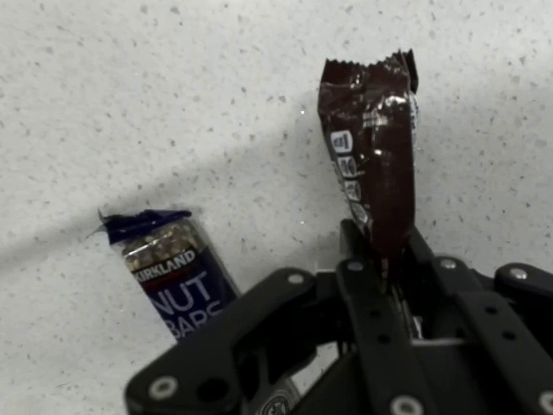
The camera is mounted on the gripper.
(1) From this vantage point, how far off is the spot at pixel (355, 159)? Give it in inches. Roughly is fine. Just the number.
Solution: 5
(2) the spot at pixel (344, 128) vs the spot at pixel (547, 198), which is further away
Solution: spot at pixel (547, 198)
(3) In terms of distance to the camera, which is greater: the spot at pixel (60, 198) or the spot at pixel (496, 45)?
Solution: spot at pixel (60, 198)
(4) How do the spot at pixel (490, 64) and the spot at pixel (174, 101) compare, which is closer to the camera?
Solution: spot at pixel (490, 64)
(5) What's the length of the vector from the spot at pixel (547, 198) to the spot at pixel (490, 64)? Give it in inches. Roughly is fine. Just the number.
Solution: 2
